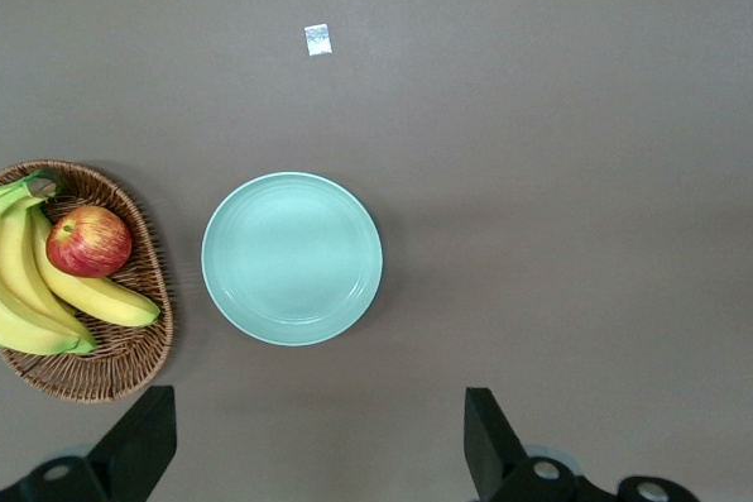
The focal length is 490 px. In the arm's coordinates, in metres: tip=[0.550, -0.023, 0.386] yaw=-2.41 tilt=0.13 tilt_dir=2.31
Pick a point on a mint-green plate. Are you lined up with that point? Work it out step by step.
Mint-green plate: at (291, 242)
Spot straight below the gripper: (342, 195)
Error right in the picture ≈ -0.059 m
Error up in the picture ≈ -0.056 m
Picture right, in the arm's axes = (cos(yaw), sin(yaw)) = (cos(-2.41), sin(-2.41)) = (-0.744, -0.668)
Picture up, in the arm's axes = (-sin(yaw), cos(yaw)) = (0.668, -0.744)
Move = error right × picture right + error up × picture up = -0.059 × (-0.744, -0.668) + (-0.056) × (0.668, -0.744) = (0.006, 0.081) m
New position = tip + move = (0.550, -0.023) + (0.006, 0.081) = (0.556, 0.058) m
Length of the move = √(0.006² + 0.081²) = 0.081 m
Lined up (within 0.02 m)? 0.081 ≥ 0.02, so no
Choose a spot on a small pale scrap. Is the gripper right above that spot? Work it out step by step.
Small pale scrap: at (319, 43)
Spot straight below the gripper: (342, 195)
Error right in the picture ≈ -0.021 m
Error up in the picture ≈ 0.160 m
Picture right, in the arm's axes = (cos(yaw), sin(yaw)) = (cos(-2.41), sin(-2.41)) = (-0.744, -0.668)
Picture up, in the arm's axes = (-sin(yaw), cos(yaw)) = (0.668, -0.744)
Move = error right × picture right + error up × picture up = -0.021 × (-0.744, -0.668) + 0.160 × (0.668, -0.744) = (0.123, -0.105) m
New position = tip + move = (0.550, -0.023) + (0.123, -0.105) = (0.673, -0.128) m
Length of the move = √(0.123² + (-0.105)²) = 0.162 m
Lined up (within 0.02 m)? 0.162 ≥ 0.02, so no
